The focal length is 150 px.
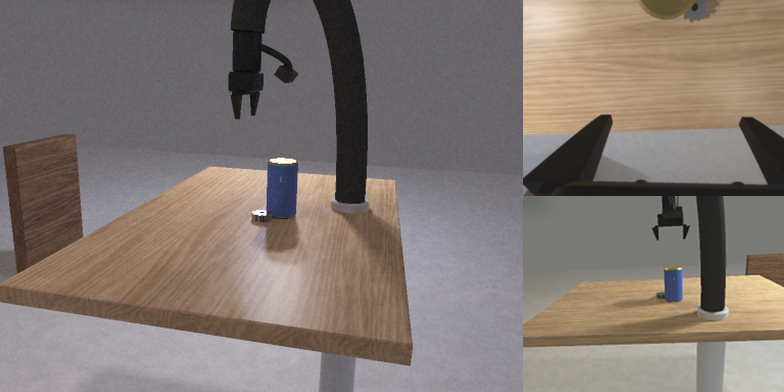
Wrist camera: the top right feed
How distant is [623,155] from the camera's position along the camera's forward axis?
171.7 centimetres

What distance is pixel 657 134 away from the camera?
4.913ft

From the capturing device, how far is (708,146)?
5.144 ft

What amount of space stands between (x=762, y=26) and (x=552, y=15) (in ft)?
1.201

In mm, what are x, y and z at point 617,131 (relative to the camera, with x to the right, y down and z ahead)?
(-101, 93, 431)

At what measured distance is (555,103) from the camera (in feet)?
1.256

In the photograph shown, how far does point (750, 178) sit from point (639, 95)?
2.261 meters

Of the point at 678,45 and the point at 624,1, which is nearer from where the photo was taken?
the point at 624,1

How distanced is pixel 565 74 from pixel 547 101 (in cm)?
10.0

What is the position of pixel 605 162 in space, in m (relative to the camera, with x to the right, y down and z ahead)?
(-0.565, 0.754, 1.818)

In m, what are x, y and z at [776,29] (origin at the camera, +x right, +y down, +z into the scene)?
(0.218, -0.121, 0.257)

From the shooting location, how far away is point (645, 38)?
280 mm

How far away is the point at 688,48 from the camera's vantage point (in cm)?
28.6

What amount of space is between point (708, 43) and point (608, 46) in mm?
191

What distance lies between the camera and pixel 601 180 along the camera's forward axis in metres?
2.075

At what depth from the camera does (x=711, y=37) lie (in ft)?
0.891

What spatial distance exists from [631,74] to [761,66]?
0.874 ft

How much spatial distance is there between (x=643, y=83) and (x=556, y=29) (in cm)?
18.7

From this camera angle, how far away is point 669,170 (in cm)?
186.8
